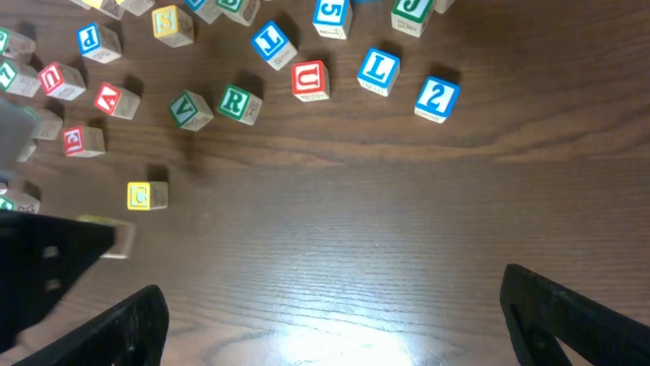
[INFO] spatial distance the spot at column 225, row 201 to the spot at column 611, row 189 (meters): 0.368
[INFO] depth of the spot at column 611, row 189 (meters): 0.282
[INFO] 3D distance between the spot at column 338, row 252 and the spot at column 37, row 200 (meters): 0.407
